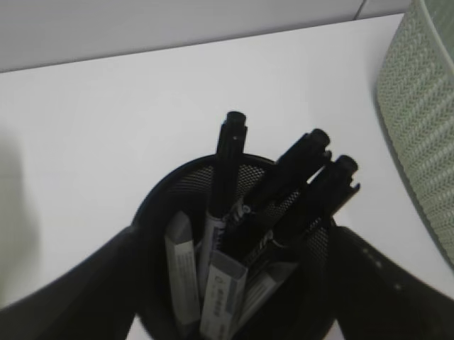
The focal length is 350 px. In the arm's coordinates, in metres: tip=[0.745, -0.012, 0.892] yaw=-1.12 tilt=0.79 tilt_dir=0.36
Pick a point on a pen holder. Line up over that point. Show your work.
Pen holder: pixel (311, 321)
Going straight down, the gripper lands at: (226, 260)
Gap right in the image ≈ 0.030 m
Gap up in the image ≈ -0.022 m
Image right, in the arm's axes = (cos(yaw), sin(yaw)) = (cos(-1.12), sin(-1.12)) = (0.436, -0.900)
Image up, in the arm's axes = (-sin(yaw), cos(yaw)) = (0.900, 0.436)
Move = gap right * image right + gap up * image up = 0.030 * (0.436, -0.900) + (-0.022) * (0.900, 0.436) = (-0.007, -0.037) m
Target = tip + move = (0.745, -0.012) + (-0.007, -0.037) = (0.738, -0.049) m
Length of the move = sqrt((-0.007)^2 + (-0.037)^2) = 0.038 m
Lined up already (within 0.02 m)? 0.038 >= 0.02, so no
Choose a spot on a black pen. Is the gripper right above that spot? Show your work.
Black pen: pixel (232, 136)
Going straight down, the gripper lands at: (226, 260)
Gap right in the image ≈ -0.001 m
Gap up in the image ≈ 0.039 m
Image right, in the arm's axes = (cos(yaw), sin(yaw)) = (cos(-1.12), sin(-1.12)) = (0.436, -0.900)
Image up, in the arm's axes = (-sin(yaw), cos(yaw)) = (0.900, 0.436)
Move = gap right * image right + gap up * image up = -0.001 * (0.436, -0.900) + 0.039 * (0.900, 0.436) = (0.035, 0.018) m
Target = tip + move = (0.745, -0.012) + (0.035, 0.018) = (0.780, 0.006) m
Length of the move = sqrt(0.035^2 + 0.018^2) = 0.039 m
Lined up (within 0.02 m)? 0.039 >= 0.02, so no
